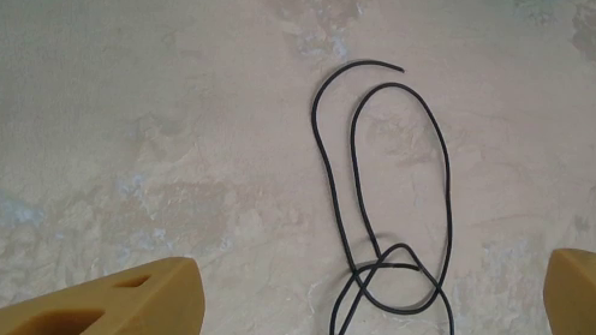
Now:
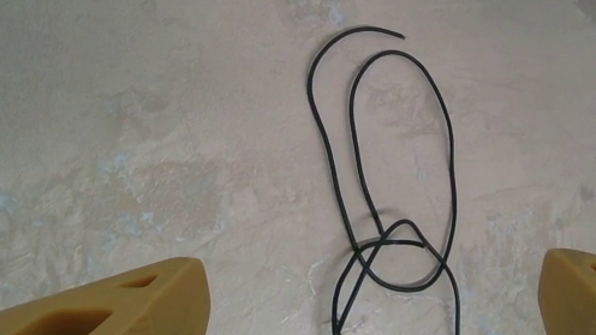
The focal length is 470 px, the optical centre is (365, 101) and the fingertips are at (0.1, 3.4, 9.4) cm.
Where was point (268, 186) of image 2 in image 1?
[272, 208]
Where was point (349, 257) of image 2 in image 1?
[347, 279]
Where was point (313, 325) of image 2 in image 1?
out of view
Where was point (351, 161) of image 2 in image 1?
[351, 187]
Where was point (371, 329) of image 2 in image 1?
out of view
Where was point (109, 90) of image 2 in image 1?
[130, 115]
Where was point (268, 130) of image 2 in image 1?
[274, 155]
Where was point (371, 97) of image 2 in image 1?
[372, 127]
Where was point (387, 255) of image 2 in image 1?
[384, 277]
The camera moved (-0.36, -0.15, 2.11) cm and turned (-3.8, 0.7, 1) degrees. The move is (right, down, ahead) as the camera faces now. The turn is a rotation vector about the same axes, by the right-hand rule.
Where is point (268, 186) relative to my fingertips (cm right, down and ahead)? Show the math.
Match in image 1: (272, 208)
Lens distortion: small
Without the rotation = (272, 208) rotated by (3.8, -0.7, -1) degrees = (269, 178)
Parallax in y = 178 - 186 = -8 px, too small to triangulate
Depth by eye ≈ 28.1 cm
Right of the camera = (x - centre x) · depth / focal length = (268 - 365) · 28.1 / 470 = -5.8 cm
Down from the camera = (y - centre y) · depth / focal length = (186 - 101) · 28.1 / 470 = 5.1 cm
Offset = (right, down, depth) - fingertips = (-5.8, 5.1, 28.1) - (0.1, 3.4, 9.4) = (-5.9, 1.7, 18.7) cm
Between the fingers? no
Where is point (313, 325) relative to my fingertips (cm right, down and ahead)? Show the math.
Match in image 1: out of view, so can't triangulate
Depth by eye ≈ 27.7 cm
Right of the camera = (x - centre x) · depth / focal length = (313 - 365) · 27.7 / 470 = -3.1 cm
Down from the camera = (y - centre y) · depth / focal length = (325 - 101) · 27.7 / 470 = 13.2 cm
Offset = (right, down, depth) - fingertips = (-3.1, 13.2, 27.7) - (0.1, 3.4, 9.4) = (-3.2, 9.8, 18.3) cm
Between the fingers? no
